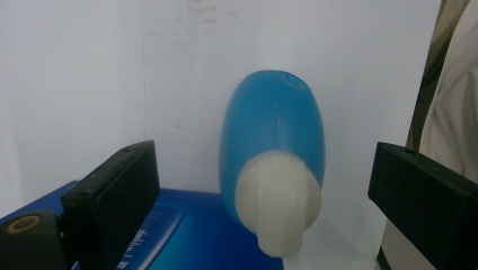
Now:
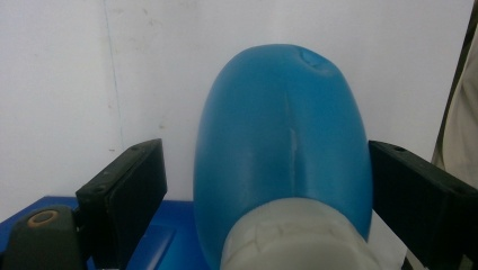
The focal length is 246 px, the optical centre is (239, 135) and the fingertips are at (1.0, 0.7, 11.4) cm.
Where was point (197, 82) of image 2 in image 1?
[212, 92]
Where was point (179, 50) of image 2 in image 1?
[199, 66]
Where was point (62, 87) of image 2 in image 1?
[101, 90]
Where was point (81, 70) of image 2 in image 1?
[118, 77]
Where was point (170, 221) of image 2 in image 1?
[180, 203]
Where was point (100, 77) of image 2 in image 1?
[133, 83]
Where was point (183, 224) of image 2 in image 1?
[192, 206]
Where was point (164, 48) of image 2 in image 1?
[186, 64]
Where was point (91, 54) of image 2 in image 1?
[128, 65]
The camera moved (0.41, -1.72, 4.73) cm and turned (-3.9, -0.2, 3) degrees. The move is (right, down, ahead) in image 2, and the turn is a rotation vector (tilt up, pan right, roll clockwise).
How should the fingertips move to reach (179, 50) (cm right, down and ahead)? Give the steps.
In image 1: (199, 66)
Lens distortion: small
Corrected for the turn = (199, 66) rotated by (3.9, 0.2, -3) degrees = (195, 50)
Parallax in x = 195 - 179 = 16 px
Pixels from centre = 195 - 239 = -44 px
Depth = (focal length * move right - pixels from centre * move ahead) / parallax = (246 * 0.41 - (-44) * 4.73) / 16 = (100.86 - (-208.12)) / 16 = 308.98 / 16 = 19.3 cm
Right of the camera = (x - centre x) * depth / focal length = (179 - 239) * 19.3 / 246 = -4.7 cm
Down from the camera = (y - centre y) * depth / focal length = (50 - 135) * 19.3 / 246 = -6.7 cm
Offset = (right, down, depth) - fingertips = (-4.7, -6.7, 19.3) - (1.0, 0.7, 11.4) = (-5.7, -7.4, 7.9) cm
Between the fingers? no
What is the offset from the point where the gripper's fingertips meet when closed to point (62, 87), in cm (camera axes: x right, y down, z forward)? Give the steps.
In image 1: (101, 90)
Lens distortion: small
Corrected for the turn = (101, 90) rotated by (3.9, 0.2, -3) degrees = (98, 80)
Parallax in x = 98 - 62 = 36 px
Pixels from centre = 98 - 239 = -141 px
Depth = (focal length * move right - pixels from centre * move ahead) / parallax = (246 * 0.41 - (-141) * 4.73) / 36 = (100.86 - (-666.93)) / 36 = 767.79 / 36 = 21.3 cm
Right of the camera ~ -15.5 cm
Down from the camera ~ -4.2 cm
Offset = (right, down, depth) - fingertips = (-15.5, -4.2, 21.3) - (1.0, 0.7, 11.4) = (-16.5, -4.9, 9.9) cm
Between the fingers? no
